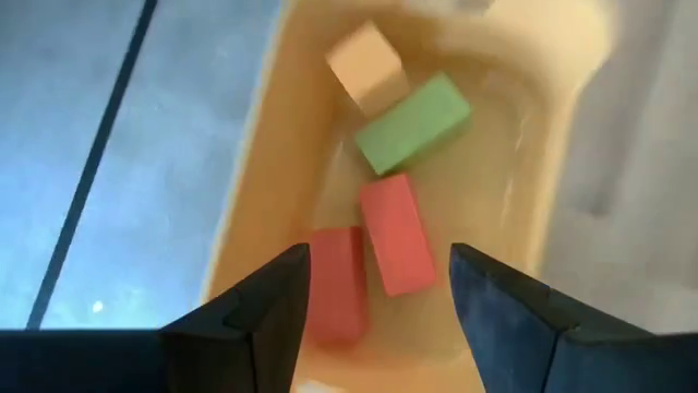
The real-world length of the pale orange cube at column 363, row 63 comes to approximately 4.2 cm.
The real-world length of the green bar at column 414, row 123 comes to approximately 5.9 cm.
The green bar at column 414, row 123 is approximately 2.7 cm in width.
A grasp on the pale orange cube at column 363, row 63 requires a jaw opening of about 3.0 cm.
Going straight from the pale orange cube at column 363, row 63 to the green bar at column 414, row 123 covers 4.2 cm.
